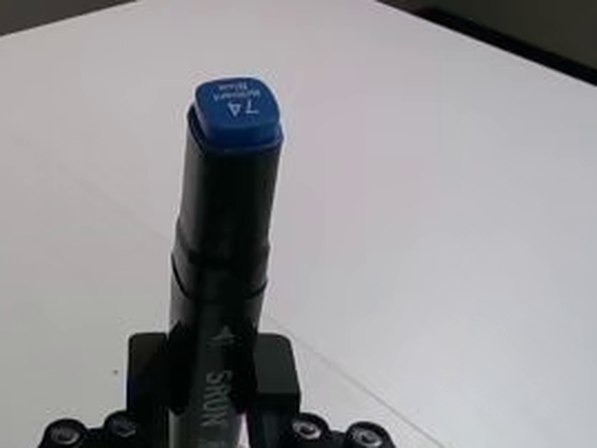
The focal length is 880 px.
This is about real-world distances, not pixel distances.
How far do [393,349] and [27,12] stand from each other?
1295 millimetres

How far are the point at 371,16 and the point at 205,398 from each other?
0.98 metres

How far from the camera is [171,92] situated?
0.87 metres

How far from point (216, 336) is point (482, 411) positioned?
44.5 centimetres

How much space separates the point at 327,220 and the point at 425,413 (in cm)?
20.5

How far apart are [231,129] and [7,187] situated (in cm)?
58.9

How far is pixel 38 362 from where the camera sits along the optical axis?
0.55 m

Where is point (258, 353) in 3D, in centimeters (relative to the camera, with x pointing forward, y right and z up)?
(17.3, -0.8, -2.5)

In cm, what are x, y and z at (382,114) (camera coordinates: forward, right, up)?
(89.5, 8.3, 11.1)

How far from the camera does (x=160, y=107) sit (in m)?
0.84

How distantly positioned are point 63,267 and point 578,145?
52.6 cm

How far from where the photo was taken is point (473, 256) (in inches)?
28.35

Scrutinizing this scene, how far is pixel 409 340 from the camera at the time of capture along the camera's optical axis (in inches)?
24.68

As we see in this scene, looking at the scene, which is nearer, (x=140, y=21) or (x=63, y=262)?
(x=63, y=262)

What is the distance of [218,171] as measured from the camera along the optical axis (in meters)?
0.15

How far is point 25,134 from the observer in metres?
0.77

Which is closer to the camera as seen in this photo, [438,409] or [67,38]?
[438,409]

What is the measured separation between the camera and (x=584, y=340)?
2.153 feet

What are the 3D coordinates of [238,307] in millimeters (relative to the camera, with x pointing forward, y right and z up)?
(166, -12, -15)

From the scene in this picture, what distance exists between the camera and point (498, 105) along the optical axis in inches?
37.17
